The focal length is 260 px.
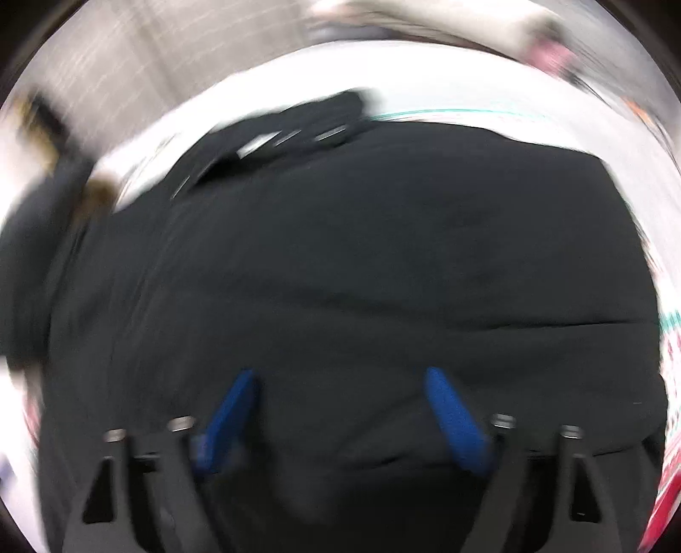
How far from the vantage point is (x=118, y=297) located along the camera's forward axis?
0.591 ft

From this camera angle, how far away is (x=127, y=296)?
176 mm
